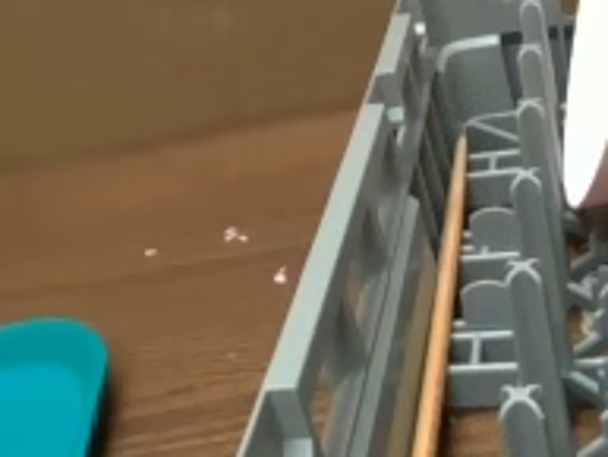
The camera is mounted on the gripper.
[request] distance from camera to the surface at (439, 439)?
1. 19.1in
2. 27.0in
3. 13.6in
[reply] 3. 13.6in
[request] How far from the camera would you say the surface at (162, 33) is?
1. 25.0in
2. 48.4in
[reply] 1. 25.0in
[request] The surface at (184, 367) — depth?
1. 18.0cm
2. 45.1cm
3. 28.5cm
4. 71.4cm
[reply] 2. 45.1cm
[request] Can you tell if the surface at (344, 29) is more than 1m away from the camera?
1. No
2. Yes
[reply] 1. No
